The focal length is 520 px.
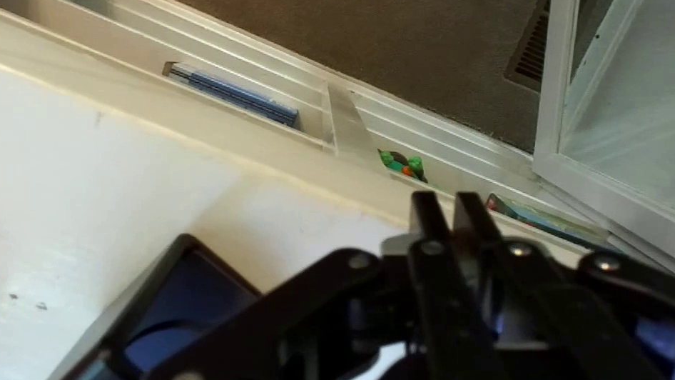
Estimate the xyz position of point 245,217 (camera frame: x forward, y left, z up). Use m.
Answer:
(0.171, 0.030, -0.009)

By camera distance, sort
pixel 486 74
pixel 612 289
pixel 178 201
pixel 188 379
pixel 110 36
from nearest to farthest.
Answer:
1. pixel 188 379
2. pixel 612 289
3. pixel 178 201
4. pixel 110 36
5. pixel 486 74

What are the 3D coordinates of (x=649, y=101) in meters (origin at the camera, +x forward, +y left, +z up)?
(0.971, -0.588, 0.166)

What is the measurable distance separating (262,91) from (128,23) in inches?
17.61

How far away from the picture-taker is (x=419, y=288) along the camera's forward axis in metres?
0.104

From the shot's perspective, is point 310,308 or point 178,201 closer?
point 310,308

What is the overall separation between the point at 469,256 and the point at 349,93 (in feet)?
3.329

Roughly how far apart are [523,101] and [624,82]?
22.2 centimetres

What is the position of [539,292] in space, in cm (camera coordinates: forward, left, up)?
(10.3, -3.9, -2.0)

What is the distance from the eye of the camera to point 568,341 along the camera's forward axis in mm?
88

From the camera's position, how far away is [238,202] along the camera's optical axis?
6.67 inches

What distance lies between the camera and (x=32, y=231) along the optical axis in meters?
0.170

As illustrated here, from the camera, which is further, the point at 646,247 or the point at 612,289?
the point at 646,247

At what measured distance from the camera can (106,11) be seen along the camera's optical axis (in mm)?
1050

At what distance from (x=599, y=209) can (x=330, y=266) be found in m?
0.921

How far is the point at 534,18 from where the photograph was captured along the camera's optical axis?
1.175m

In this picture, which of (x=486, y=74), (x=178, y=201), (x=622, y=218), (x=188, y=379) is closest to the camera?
(x=188, y=379)

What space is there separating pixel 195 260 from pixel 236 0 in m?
1.100

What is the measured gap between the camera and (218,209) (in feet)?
0.558

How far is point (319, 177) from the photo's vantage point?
7.16 inches

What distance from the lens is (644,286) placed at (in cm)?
11.0

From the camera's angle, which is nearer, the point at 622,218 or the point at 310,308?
the point at 310,308

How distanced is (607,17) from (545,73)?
18.9 centimetres
